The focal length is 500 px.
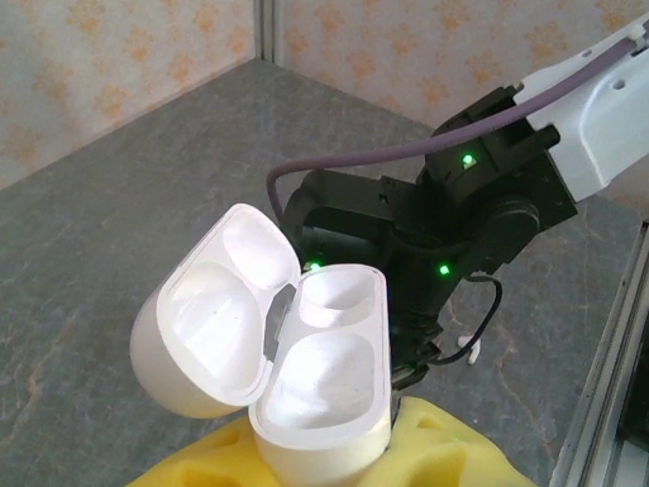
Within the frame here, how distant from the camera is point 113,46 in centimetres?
69.9

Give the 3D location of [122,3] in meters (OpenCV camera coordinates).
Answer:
(-0.279, -0.331, 0.682)

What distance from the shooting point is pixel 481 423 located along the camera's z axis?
45.9 cm

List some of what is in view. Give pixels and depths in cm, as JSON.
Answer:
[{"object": "white charging case", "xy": [313, 385], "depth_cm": 7.9}]

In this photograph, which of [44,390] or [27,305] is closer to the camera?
[44,390]

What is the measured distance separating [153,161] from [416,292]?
0.50 metres

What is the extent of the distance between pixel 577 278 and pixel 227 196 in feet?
1.47

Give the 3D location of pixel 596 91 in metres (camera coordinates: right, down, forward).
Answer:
(0.134, -0.075, 0.247)

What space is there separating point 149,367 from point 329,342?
31mm

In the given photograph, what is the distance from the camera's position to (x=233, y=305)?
0.09 metres

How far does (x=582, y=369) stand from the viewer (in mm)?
508

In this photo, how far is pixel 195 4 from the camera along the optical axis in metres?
0.79

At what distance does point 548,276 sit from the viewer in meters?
0.60

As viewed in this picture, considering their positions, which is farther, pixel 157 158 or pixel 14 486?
pixel 157 158

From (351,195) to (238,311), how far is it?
0.22 m

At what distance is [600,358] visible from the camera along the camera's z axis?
52.0cm

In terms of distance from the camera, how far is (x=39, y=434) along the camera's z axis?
41.8 cm
